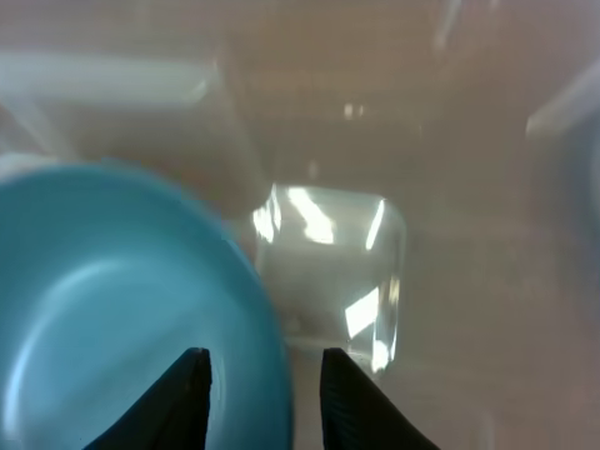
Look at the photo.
The surface at x=409, y=173 is less than 100 mm from camera, true?
A. Yes
B. No
B
camera to the surface at x=243, y=106 distance pls
A. 810 mm
B. 432 mm
C. 230 mm
D. 1519 mm
C
From where this photo was taken, how far away is the surface at x=259, y=139?
A. 107 mm
B. 224 mm
B
